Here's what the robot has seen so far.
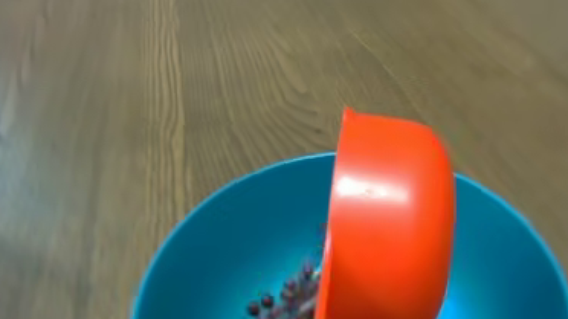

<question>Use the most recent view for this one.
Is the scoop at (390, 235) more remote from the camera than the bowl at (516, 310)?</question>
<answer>no</answer>
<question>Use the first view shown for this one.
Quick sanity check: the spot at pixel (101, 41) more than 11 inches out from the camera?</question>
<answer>yes</answer>
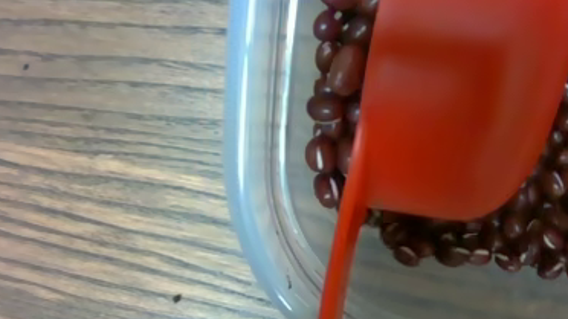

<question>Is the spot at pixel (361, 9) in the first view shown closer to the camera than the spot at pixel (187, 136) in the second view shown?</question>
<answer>no</answer>
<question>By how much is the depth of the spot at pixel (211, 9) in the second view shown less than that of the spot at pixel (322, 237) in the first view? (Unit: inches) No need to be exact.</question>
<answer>4 inches</answer>
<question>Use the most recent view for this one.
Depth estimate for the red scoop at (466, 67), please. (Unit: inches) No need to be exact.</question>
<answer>approximately 4 inches</answer>
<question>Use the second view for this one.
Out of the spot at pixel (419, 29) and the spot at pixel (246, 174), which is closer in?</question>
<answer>the spot at pixel (419, 29)</answer>
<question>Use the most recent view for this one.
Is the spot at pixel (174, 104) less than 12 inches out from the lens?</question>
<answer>yes</answer>
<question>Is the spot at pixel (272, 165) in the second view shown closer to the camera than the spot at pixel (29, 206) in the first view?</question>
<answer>yes</answer>
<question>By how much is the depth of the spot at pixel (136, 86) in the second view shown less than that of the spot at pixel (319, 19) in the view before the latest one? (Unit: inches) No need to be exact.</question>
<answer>19 inches</answer>
